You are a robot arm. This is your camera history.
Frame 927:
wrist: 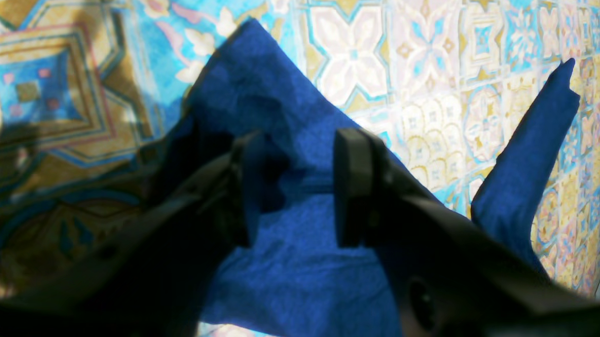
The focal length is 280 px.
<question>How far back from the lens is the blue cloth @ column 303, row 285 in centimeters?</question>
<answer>17.9 cm</answer>
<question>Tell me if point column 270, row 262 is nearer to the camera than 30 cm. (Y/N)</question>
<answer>Y</answer>
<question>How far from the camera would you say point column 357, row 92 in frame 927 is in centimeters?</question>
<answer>20.5 cm</answer>
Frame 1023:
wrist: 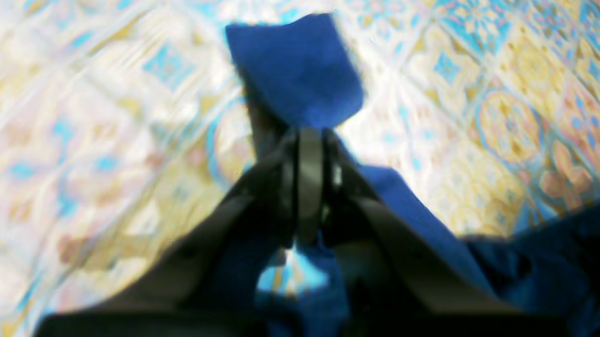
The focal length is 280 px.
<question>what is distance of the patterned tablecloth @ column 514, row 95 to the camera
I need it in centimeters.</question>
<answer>29.3 cm</answer>
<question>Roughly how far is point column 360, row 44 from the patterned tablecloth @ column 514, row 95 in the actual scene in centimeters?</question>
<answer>18.6 cm</answer>
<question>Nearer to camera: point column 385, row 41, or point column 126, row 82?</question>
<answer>point column 126, row 82</answer>
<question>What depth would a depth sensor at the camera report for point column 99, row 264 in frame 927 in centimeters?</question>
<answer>5.7 cm</answer>
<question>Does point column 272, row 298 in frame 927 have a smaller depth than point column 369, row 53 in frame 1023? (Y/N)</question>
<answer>Y</answer>
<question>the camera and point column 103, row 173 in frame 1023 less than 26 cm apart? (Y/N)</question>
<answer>Y</answer>
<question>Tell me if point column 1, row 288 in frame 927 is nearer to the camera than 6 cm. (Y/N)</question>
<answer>N</answer>
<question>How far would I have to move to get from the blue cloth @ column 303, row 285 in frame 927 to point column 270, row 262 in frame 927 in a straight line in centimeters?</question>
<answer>3.0 cm</answer>
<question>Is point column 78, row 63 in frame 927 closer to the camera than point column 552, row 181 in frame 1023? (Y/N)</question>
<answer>Y</answer>
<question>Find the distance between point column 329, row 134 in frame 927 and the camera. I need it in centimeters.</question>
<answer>17.3 cm</answer>
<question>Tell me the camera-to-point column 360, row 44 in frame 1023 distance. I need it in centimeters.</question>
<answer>25.1 cm</answer>
